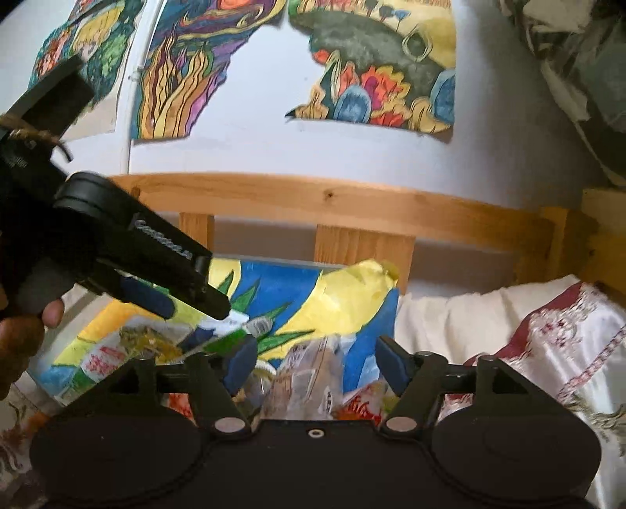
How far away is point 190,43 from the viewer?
344 millimetres

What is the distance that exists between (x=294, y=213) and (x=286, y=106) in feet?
0.55

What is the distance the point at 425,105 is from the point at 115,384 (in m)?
0.43

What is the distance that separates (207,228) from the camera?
35.7 cm

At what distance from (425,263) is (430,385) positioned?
0.29 meters

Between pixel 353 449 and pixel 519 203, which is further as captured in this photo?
pixel 519 203

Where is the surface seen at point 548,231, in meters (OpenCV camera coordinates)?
(0.310, -0.052, 0.298)

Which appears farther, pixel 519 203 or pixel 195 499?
pixel 519 203

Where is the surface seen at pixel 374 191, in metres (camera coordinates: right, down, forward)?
(0.065, -0.089, 0.317)

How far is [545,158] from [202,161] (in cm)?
53.2

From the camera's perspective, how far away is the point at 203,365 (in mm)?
85

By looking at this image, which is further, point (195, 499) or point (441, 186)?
point (441, 186)

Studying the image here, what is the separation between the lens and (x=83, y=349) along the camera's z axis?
24.2 cm

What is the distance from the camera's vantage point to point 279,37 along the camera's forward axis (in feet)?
1.10

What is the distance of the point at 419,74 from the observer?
1.074 feet

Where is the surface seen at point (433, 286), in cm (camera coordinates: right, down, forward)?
(14.8, 2.0, 35.0)

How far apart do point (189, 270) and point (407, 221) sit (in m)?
0.26

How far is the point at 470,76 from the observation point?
0.31m

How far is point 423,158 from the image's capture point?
36.2 centimetres

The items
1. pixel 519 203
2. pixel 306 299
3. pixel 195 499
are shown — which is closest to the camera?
pixel 195 499

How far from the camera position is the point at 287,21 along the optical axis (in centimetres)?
32.3

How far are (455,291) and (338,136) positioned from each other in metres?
0.26

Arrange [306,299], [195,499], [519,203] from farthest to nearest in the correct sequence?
[519,203], [306,299], [195,499]
